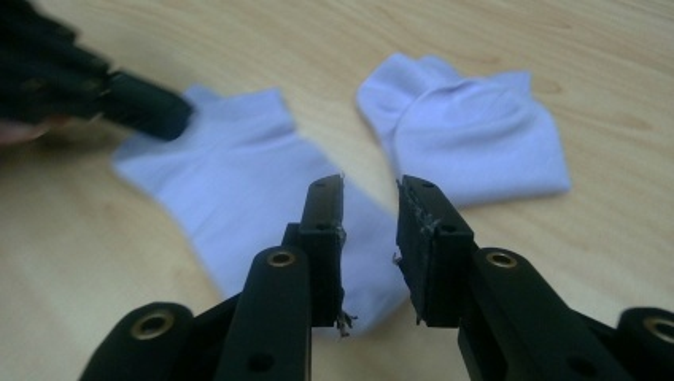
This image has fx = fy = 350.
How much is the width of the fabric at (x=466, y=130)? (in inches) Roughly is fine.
3 in
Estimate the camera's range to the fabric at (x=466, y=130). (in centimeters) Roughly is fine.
17 cm
